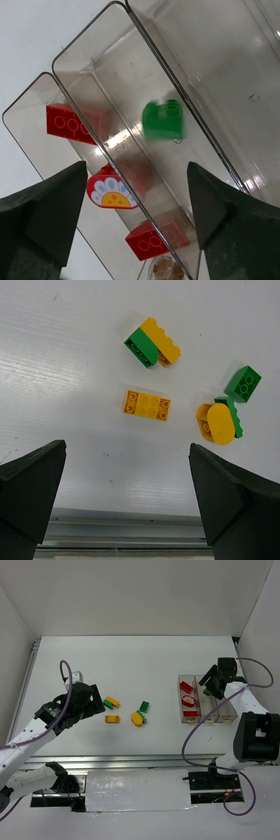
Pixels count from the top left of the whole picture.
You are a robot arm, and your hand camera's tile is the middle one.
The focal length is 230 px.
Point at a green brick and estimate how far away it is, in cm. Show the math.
Pixel: (243, 383)
Opposite edges: (231, 377), (253, 390)
Size in pixels = √((253 − 231)² + (390 − 377)²) = 26 px
True size ≈ 3.8 cm
Distance = focal length × true size ÷ size in pixels = 230 × 3.8 ÷ 26 = 33.6 cm
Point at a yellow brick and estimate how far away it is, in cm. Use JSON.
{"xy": [147, 405], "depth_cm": 30.9}
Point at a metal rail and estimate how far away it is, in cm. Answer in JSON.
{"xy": [123, 536], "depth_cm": 35.2}
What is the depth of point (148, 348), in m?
0.29
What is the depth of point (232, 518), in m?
0.08
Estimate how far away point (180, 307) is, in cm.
32.5
